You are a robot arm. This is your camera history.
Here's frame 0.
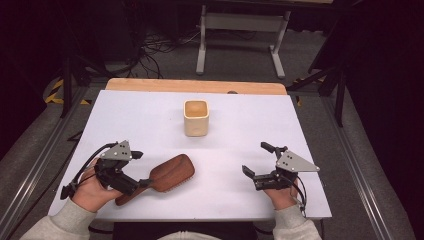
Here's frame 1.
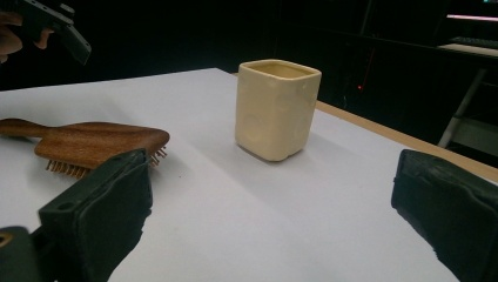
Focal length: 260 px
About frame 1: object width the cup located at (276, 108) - 9.4 cm
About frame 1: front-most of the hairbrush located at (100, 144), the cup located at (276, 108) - the hairbrush
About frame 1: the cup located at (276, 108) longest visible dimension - 13.6 cm
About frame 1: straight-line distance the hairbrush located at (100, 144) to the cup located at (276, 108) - 18.0 cm
